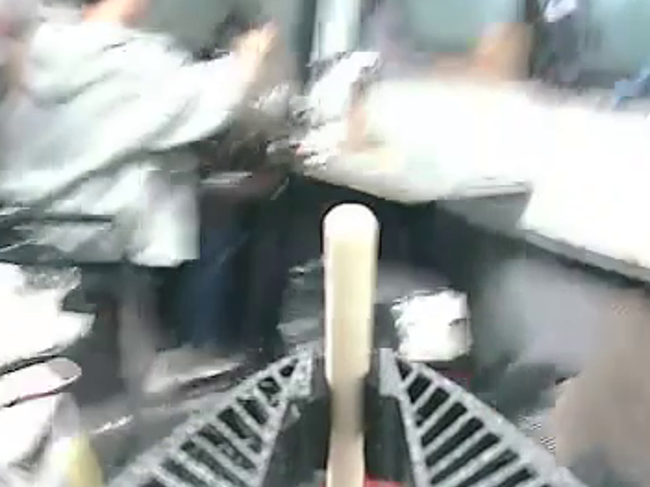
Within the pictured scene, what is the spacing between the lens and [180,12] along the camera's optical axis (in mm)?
3207

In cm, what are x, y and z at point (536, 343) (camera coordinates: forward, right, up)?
(80.8, 20.8, -9.9)

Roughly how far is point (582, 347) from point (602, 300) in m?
0.052

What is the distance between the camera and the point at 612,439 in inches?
30.67

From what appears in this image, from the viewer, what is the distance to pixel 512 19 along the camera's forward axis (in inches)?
108.32

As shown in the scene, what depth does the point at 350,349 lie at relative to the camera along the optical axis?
13.1 centimetres

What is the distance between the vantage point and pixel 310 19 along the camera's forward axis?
336.6 centimetres

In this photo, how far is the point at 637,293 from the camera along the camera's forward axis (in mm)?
734

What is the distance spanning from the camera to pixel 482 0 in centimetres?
282.7

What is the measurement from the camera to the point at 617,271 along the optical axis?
2.399 ft

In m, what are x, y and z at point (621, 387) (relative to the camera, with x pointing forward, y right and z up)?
(0.760, 0.277, -0.136)

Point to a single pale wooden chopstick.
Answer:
(347, 339)
